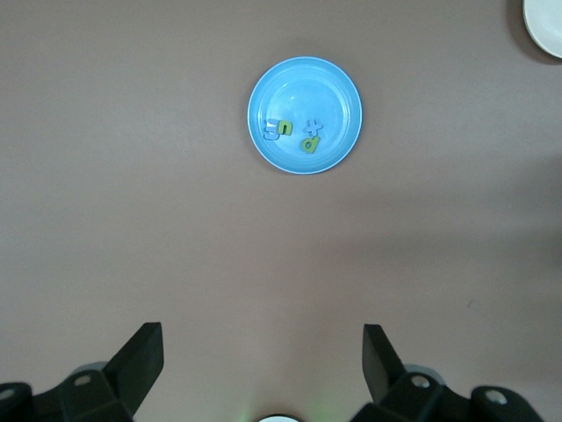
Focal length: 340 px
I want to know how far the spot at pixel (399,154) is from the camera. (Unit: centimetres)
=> 62.2
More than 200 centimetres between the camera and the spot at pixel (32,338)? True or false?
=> false
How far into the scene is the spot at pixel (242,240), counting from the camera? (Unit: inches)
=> 25.8
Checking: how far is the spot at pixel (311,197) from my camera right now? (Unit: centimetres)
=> 63.8
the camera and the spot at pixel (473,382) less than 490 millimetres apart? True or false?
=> false
